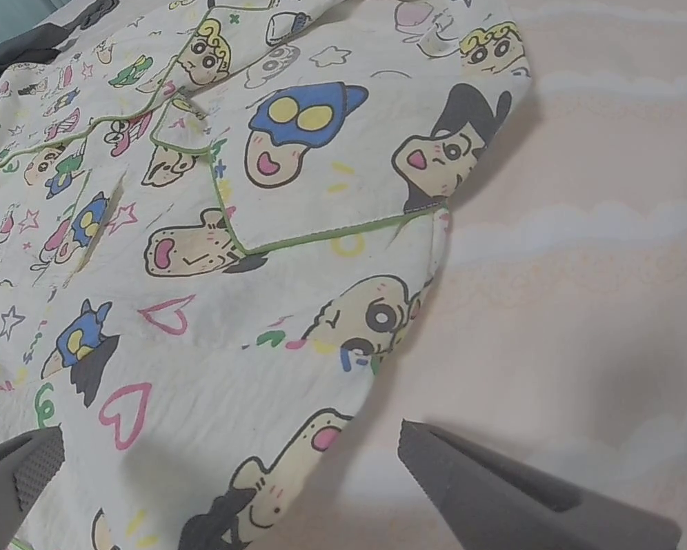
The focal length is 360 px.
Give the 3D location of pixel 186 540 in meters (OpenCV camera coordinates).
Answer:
(-0.035, 0.071, 0.074)

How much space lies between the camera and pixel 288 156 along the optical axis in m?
0.131

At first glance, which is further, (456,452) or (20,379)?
(20,379)

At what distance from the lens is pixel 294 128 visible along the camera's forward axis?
0.130m

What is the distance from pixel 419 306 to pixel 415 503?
0.060 meters

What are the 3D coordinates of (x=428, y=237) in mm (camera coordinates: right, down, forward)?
(30, -13, 128)

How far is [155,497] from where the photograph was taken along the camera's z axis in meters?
0.083

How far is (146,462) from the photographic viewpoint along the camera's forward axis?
0.089 meters

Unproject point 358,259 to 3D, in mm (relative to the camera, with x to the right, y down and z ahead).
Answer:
(5, -5, 130)

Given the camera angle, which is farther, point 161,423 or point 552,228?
point 552,228

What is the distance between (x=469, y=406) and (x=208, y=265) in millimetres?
110

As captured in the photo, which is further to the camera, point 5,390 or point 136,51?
point 136,51

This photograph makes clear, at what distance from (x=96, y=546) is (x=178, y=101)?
0.229 metres

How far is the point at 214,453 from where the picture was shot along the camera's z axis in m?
0.095

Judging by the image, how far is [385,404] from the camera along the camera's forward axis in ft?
0.372

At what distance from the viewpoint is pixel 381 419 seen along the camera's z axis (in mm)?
112

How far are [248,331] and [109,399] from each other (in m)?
0.055

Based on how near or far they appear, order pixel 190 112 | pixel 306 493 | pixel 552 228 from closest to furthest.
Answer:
pixel 306 493 < pixel 552 228 < pixel 190 112

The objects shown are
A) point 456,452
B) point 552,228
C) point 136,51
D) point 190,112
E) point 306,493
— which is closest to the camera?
point 456,452

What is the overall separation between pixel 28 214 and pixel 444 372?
0.285 meters

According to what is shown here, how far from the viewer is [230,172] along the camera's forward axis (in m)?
0.142

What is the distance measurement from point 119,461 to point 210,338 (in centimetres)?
5.1

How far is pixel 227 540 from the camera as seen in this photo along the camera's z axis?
0.244ft
